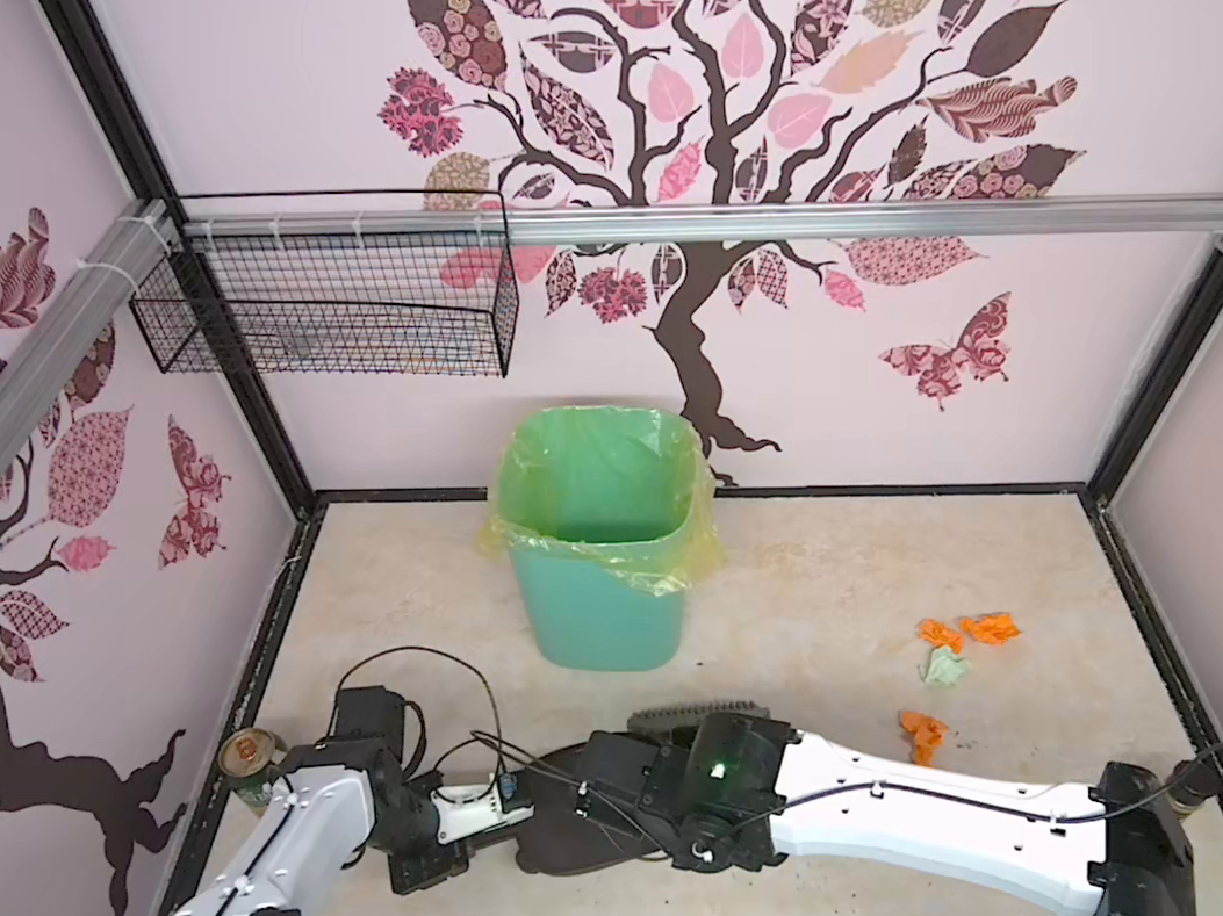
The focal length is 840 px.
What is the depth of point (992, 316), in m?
1.085
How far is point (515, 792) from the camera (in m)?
0.782
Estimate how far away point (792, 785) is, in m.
0.499
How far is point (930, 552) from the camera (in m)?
1.181
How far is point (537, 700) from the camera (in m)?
1.034
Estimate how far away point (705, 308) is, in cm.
105.9
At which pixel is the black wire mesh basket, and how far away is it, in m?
(260, 281), 0.954 m
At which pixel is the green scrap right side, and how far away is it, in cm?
(944, 666), 103.2 cm
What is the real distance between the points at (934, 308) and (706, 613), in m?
0.484
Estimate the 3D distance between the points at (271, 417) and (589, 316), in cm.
45.1
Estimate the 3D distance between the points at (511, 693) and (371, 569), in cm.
29.1
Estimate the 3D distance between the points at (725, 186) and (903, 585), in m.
0.549
